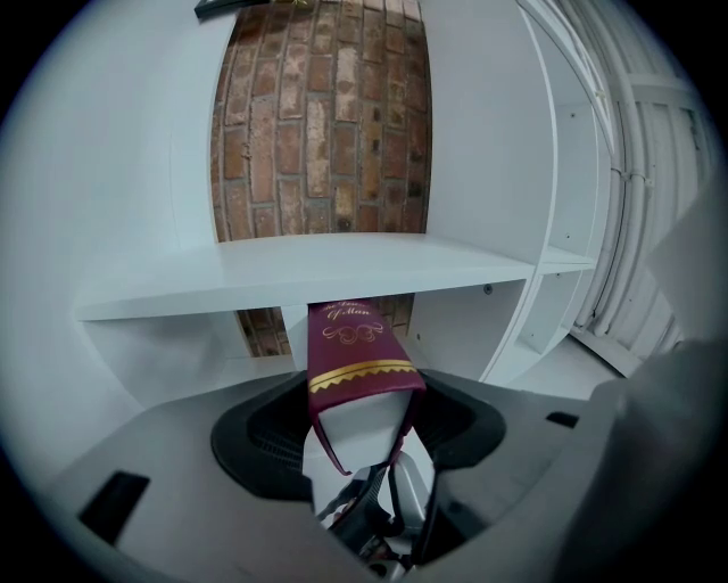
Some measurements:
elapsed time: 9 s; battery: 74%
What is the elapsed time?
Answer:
9 seconds
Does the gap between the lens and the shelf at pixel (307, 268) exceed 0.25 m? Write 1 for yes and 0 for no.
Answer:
0
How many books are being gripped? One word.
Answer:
One
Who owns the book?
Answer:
Can't tell from the photo.
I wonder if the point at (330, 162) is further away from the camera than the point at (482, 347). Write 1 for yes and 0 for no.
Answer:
1
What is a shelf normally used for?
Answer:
It is used for storing or displaying things.
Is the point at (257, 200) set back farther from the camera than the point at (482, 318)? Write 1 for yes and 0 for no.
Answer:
1
